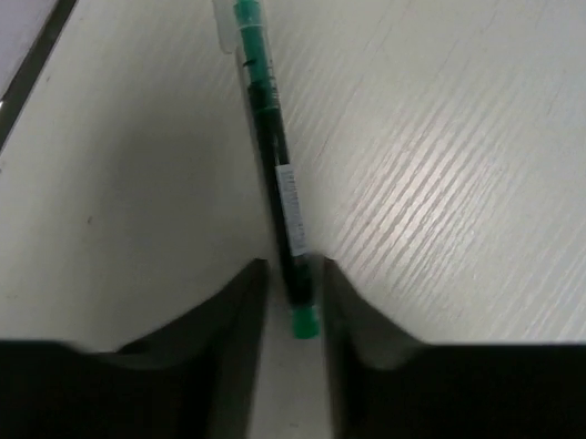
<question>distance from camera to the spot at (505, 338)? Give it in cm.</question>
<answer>15.2 cm.</answer>
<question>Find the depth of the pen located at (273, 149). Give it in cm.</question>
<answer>14.5 cm.</answer>
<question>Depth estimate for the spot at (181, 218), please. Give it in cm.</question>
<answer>14.9 cm.</answer>
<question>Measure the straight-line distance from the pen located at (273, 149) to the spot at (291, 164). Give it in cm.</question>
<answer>0.8 cm.</answer>
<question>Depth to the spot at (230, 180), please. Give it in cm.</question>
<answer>14.7 cm.</answer>
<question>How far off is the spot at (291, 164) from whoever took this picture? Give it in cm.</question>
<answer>14.6 cm.</answer>
